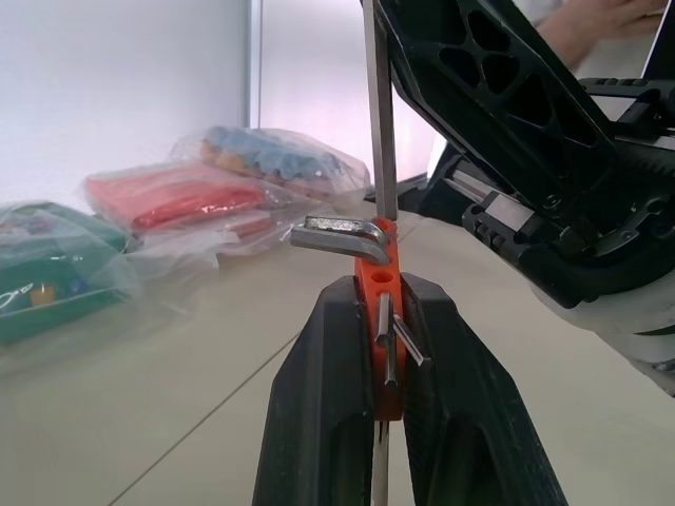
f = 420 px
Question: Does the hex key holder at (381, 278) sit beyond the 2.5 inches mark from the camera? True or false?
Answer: True.

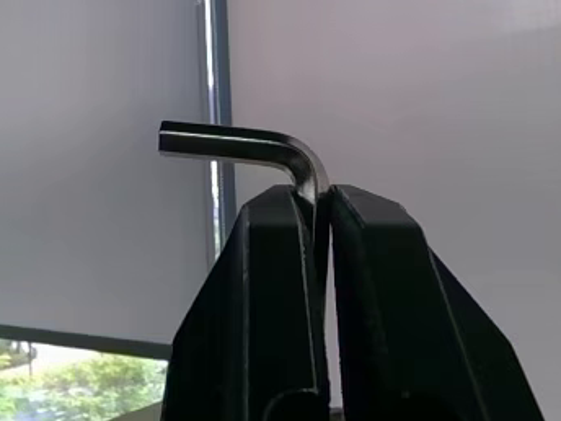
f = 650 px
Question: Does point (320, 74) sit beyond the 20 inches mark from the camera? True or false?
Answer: True.

